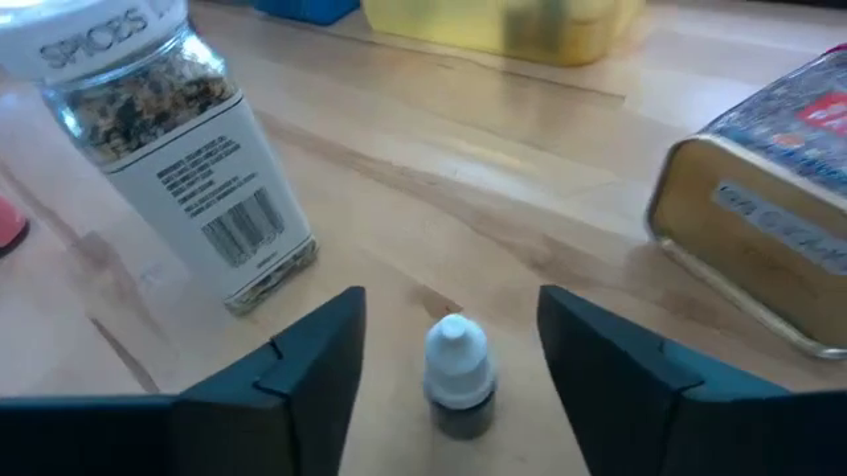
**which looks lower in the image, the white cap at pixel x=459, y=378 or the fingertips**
the white cap at pixel x=459, y=378

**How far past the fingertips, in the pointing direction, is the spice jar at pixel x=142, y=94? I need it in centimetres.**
1.3 cm

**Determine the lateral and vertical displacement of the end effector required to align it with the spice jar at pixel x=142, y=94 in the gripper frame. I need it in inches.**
3.1 in left and 2.0 in up

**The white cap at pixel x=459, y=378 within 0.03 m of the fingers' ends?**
yes

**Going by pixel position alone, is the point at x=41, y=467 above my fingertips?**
no

